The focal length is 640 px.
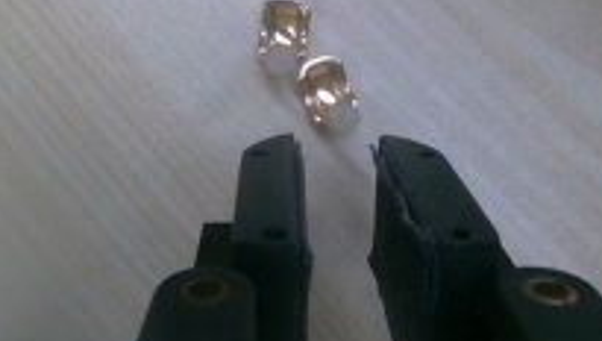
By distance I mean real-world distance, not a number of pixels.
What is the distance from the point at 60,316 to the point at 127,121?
1.59 inches

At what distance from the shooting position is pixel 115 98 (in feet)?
0.414

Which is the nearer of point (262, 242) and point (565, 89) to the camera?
point (262, 242)

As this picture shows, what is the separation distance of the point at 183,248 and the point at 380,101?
49 mm

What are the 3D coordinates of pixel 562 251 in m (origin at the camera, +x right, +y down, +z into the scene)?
(0.052, 0.016, 0.129)

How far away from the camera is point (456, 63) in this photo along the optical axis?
0.128 metres

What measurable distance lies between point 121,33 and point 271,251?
0.072m

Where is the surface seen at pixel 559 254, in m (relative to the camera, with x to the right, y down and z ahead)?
(0.051, 0.017, 0.129)

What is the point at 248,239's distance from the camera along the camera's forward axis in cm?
7.5

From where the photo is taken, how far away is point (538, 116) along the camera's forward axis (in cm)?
12.9

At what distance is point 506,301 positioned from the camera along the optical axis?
69mm

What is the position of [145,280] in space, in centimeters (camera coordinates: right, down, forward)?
(-3.1, 2.2, 12.6)

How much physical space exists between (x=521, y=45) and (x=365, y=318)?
0.063m

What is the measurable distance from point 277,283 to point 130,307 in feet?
0.200

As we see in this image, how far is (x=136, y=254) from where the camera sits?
0.126 meters

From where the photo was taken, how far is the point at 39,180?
12.5cm

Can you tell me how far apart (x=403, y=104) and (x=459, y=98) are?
11 millimetres

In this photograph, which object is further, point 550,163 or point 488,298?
point 550,163

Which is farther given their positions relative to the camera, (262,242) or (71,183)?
(71,183)

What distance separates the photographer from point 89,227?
0.125 meters

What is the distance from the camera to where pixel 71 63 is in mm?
126
